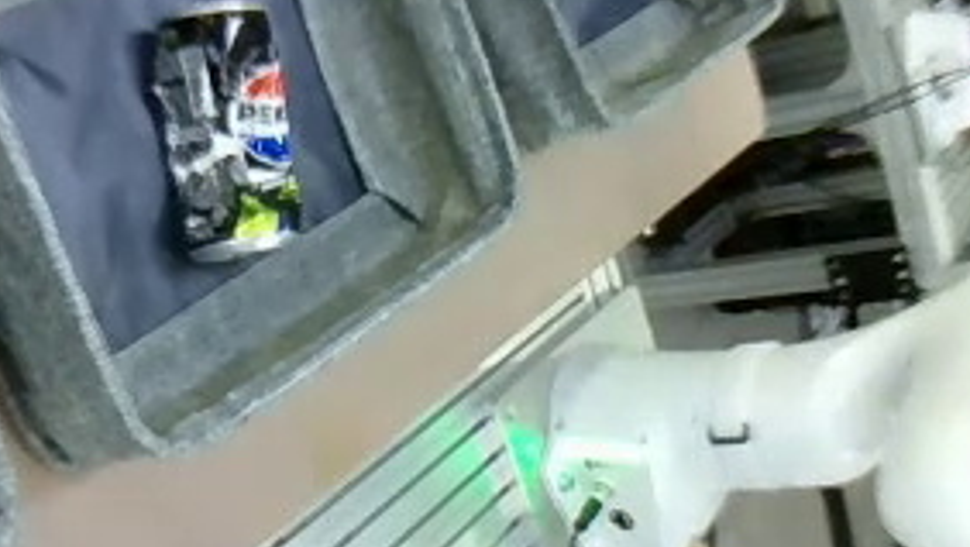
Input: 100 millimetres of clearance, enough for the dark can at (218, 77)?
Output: yes
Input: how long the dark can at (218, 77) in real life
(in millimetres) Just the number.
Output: 113
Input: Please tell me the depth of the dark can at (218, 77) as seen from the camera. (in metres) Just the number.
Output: 0.540
